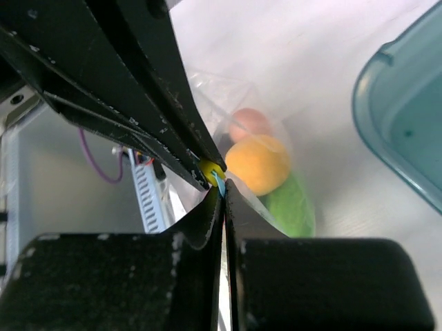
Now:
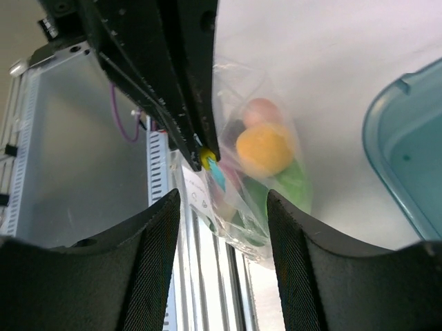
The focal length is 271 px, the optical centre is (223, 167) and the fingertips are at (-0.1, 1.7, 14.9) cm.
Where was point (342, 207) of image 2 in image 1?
[352, 206]
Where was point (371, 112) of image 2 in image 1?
[357, 94]
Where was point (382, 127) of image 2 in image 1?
[374, 107]
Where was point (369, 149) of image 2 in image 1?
[364, 134]
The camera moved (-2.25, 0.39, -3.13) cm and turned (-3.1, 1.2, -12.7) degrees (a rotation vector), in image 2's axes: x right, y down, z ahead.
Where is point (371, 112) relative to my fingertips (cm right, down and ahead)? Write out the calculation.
Same point in image 1: (357, 94)
Lens distortion: small
With the camera's turn undone = (357, 94) rotated by (3.1, -1.2, 12.7) degrees = (366, 110)
Disparity in x = 366 - 371 = -5 px, too small to triangulate
Depth by eye: about 29.5 cm
Right of the camera: about 16.3 cm
Down from the camera: about -6.0 cm
Offset = (right, down, depth) - fingertips = (16.3, -6.0, 29.5) - (-0.1, 1.7, 14.9) = (16.4, -7.7, 14.6) cm
Is that point where the fingertips would close? no
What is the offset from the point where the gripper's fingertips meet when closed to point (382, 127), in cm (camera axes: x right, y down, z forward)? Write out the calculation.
Same point in image 1: (374, 107)
Lens distortion: small
With the camera's turn undone = (374, 107) rotated by (3.1, -1.2, 12.7) degrees = (379, 127)
Disparity in x = 379 - 382 = -3 px, too small to triangulate
Depth by eye: about 30.4 cm
Right of the camera: about 18.1 cm
Down from the camera: about -4.5 cm
Offset = (right, down, depth) - fingertips = (18.1, -4.5, 30.4) - (-0.1, 1.7, 14.9) = (18.2, -6.2, 15.5) cm
Is that point where the fingertips would close? no
